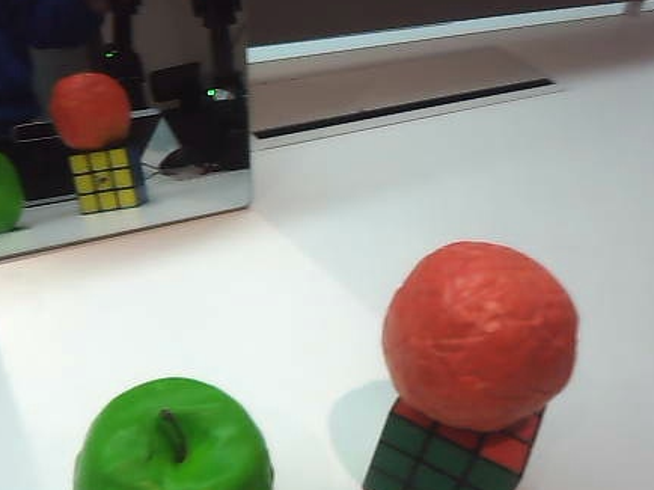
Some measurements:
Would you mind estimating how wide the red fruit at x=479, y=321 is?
7.0 cm
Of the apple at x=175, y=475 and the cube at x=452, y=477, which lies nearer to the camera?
the apple
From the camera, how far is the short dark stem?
26.0 cm
